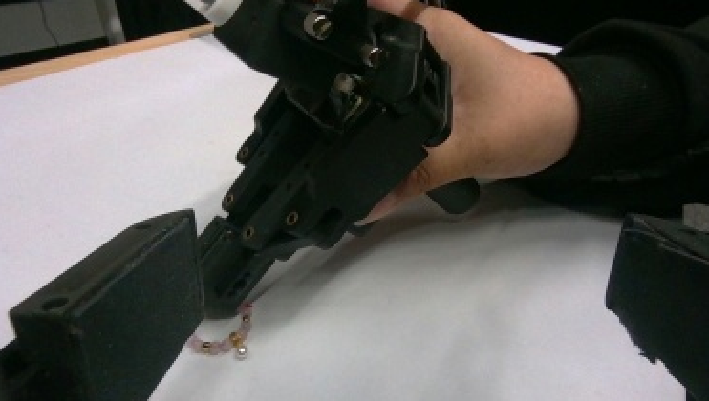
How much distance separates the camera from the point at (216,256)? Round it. 6 inches
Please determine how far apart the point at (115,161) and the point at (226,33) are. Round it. 8 inches
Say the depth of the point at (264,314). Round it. 7 inches
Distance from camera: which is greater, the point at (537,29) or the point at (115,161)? The point at (537,29)
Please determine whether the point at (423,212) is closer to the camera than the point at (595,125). Nope
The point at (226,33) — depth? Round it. 5 inches
